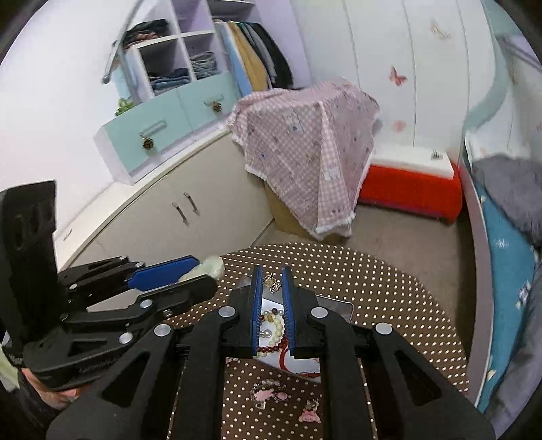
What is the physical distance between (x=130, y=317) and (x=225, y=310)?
0.053 meters

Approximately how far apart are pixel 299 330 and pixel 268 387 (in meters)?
0.207

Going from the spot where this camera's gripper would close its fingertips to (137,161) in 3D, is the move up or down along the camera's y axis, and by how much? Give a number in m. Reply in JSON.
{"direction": "up", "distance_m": 0.274}

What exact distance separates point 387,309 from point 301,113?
77.5cm

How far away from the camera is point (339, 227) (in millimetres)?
989

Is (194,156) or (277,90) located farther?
(277,90)

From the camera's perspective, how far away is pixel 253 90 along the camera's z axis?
99.9 cm

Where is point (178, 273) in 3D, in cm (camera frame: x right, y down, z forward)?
(-7.1, 4.1, 14.8)

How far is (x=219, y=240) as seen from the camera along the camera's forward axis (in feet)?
3.418

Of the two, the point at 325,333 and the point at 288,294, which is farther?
the point at 288,294

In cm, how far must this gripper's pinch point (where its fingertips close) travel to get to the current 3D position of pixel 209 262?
4.7

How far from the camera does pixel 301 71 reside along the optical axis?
1161 millimetres

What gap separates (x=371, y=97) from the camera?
1.008 meters

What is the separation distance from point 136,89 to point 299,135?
746 mm

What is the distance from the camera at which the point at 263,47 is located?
96.0 centimetres

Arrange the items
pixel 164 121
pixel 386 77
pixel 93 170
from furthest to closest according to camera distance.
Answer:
1. pixel 386 77
2. pixel 93 170
3. pixel 164 121

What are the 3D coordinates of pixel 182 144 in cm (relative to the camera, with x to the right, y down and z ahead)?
(-39.9, -35.0, 85.0)

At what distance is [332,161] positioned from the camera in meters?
0.791

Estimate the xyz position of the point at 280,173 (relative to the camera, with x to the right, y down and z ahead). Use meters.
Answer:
(0.053, -0.237, 1.041)

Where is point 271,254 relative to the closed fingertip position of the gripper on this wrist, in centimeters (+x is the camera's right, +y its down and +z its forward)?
(0.2, 2.3, 23.5)

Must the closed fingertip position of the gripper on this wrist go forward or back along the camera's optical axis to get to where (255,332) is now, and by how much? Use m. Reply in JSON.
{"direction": "back", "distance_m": 0.059}

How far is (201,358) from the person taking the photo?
52 millimetres

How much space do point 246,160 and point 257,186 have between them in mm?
191

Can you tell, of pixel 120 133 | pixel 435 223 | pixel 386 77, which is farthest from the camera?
pixel 435 223

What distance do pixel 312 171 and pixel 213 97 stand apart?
0.622 m

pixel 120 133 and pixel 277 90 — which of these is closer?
pixel 120 133

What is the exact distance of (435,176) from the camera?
910mm
